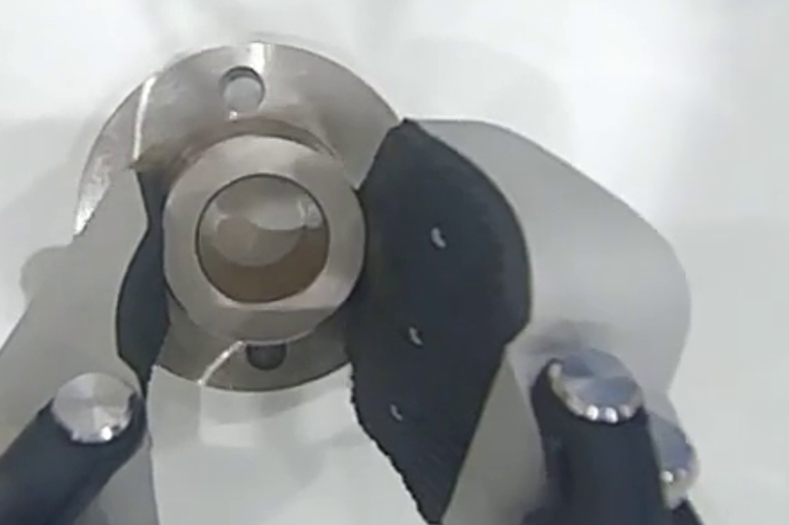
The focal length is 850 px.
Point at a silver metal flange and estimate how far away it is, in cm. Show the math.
Pixel: (259, 139)
Opposite edges: (189, 378), (262, 42)
Size in pixels = sqrt((262 - 189)**2 + (378 - 42)**2) = 344 px
Actual size ~ 5.0 cm
Distance = focal length * actual size / size in pixels = 850 * 5.0 / 344 = 12.4 cm
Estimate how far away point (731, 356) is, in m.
0.149
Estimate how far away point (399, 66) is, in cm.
14.0
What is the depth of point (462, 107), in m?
0.141
